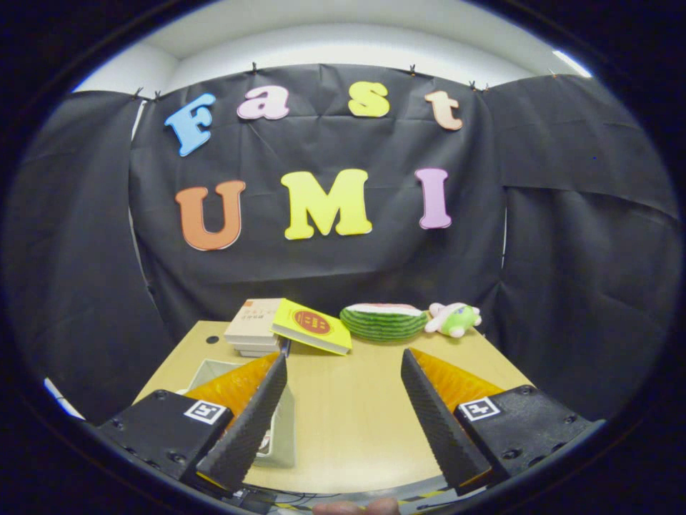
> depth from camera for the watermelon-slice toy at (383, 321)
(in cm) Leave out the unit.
71
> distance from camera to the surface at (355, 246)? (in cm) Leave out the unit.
95
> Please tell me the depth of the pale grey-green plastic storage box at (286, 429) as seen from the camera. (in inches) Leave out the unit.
13
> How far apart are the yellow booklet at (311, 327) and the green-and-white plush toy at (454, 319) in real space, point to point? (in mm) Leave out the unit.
478
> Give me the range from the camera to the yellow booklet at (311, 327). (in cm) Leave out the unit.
70
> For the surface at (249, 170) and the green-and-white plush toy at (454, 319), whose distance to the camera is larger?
surface at (249, 170)
